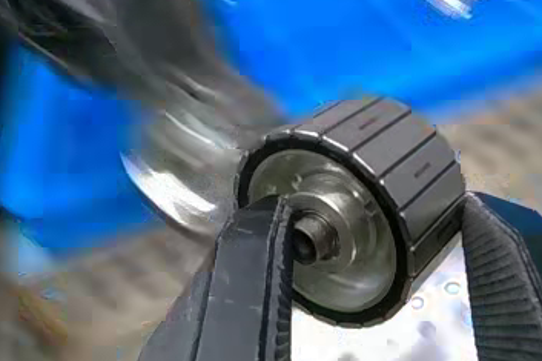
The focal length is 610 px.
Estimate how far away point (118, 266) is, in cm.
24.3
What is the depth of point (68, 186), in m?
0.24
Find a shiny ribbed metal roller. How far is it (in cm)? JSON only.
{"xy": [369, 175], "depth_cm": 9.6}
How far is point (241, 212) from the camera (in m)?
0.09
